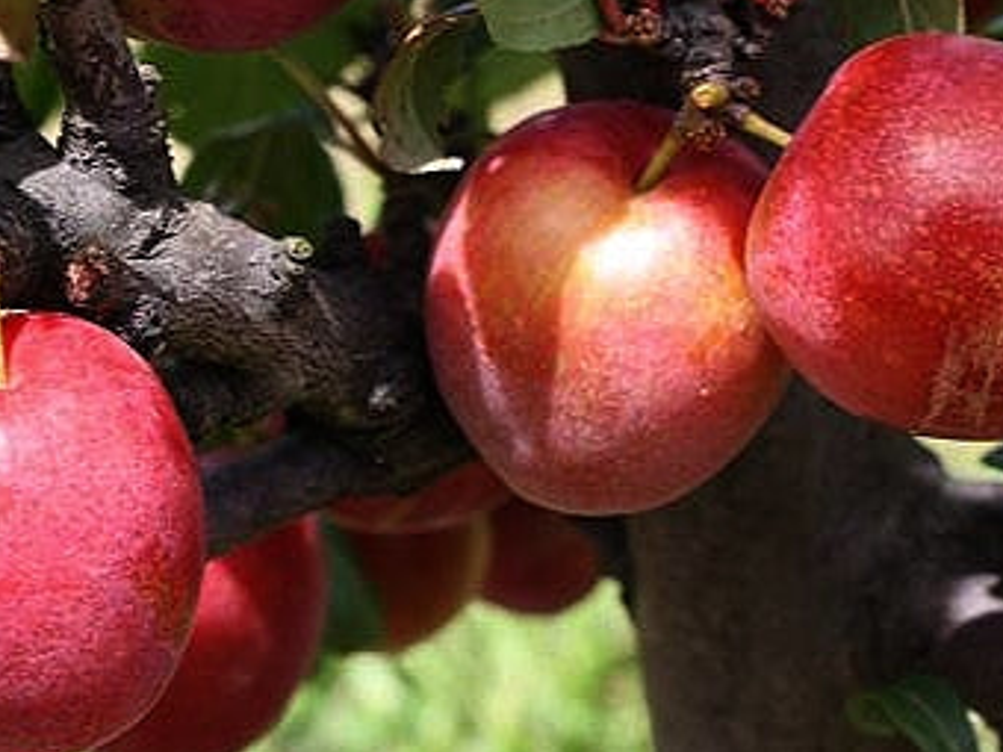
- Quick check: how far is the pink blushed plum at (1, 538) from the leaf on branch at (423, 89)?
A. 12.2 centimeters B. 4.1 centimeters C. 7.0 centimeters
- A. 12.2 centimeters
- Distance of the surface at (373, 408) relative to the surface at (461, 299)?
A. 3.5 centimeters B. 2.4 centimeters
- A. 3.5 centimeters
- please estimate depth for the pink blushed plum at (1, 538)
A. 22.9 centimeters B. 42.4 centimeters C. 12.3 centimeters D. 6.6 centimeters
- B. 42.4 centimeters
- The leaf on branch at (423, 89) is how far from the camera?
A. 100.0 centimeters B. 52.0 centimeters
- B. 52.0 centimeters
- Which is closer: the surface at (461, 299), the surface at (942, 656)?
A. the surface at (942, 656) B. the surface at (461, 299)
- B. the surface at (461, 299)
- How much distance separates the camera from the surface at (373, 408)?
A. 53.1 centimeters B. 78.4 centimeters
- A. 53.1 centimeters
